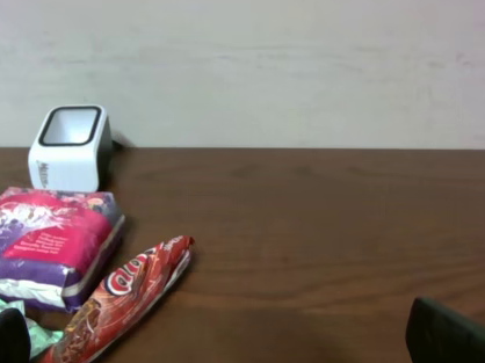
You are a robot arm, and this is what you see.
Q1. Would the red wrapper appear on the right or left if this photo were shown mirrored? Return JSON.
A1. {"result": "right"}

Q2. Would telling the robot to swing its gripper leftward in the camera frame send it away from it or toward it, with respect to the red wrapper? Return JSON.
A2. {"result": "toward it"}

